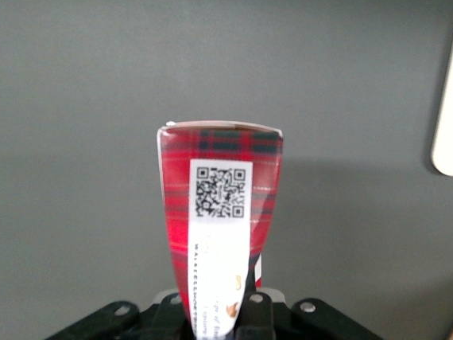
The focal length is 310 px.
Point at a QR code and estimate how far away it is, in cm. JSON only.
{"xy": [219, 187], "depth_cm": 8.7}
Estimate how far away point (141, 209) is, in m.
0.506
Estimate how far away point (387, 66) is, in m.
0.456
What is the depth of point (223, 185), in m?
0.087
